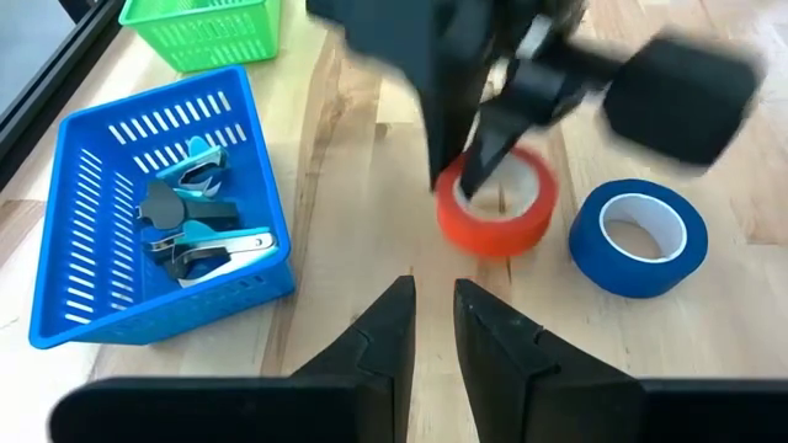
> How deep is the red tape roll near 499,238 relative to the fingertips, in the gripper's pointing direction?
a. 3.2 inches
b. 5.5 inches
a.
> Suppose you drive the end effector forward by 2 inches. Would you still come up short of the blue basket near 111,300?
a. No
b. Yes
b.
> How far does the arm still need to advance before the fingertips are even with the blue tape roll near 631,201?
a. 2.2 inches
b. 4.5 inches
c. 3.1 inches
b.
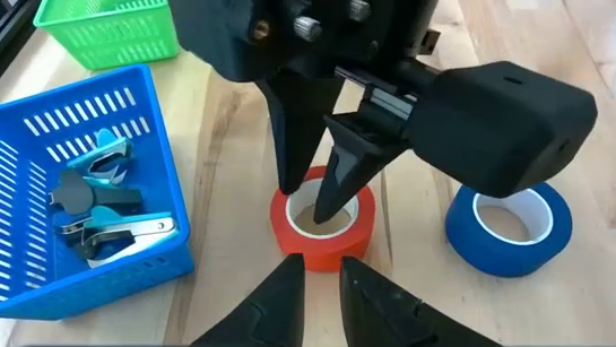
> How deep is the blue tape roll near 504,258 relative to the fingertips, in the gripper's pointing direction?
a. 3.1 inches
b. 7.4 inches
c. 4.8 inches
a.
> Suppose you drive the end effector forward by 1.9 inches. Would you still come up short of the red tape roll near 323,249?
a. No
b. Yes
b.
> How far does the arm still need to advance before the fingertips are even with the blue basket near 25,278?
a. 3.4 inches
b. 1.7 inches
a.
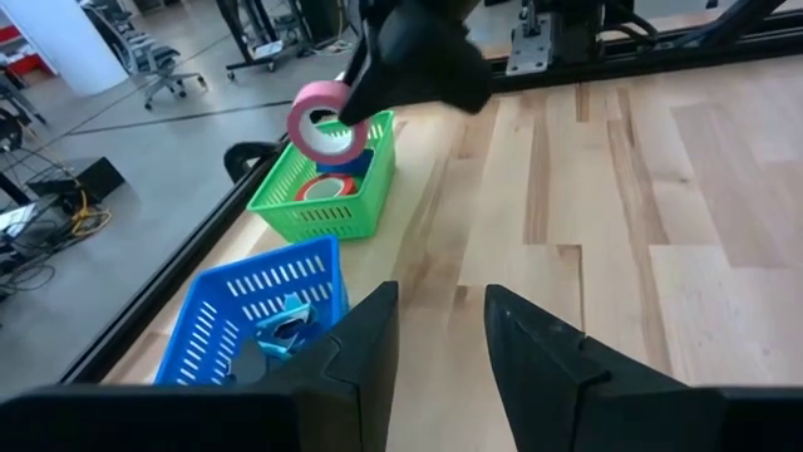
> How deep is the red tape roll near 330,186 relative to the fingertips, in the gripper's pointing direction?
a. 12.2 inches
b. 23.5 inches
a.
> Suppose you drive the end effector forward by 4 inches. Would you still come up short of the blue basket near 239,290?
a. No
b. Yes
b.
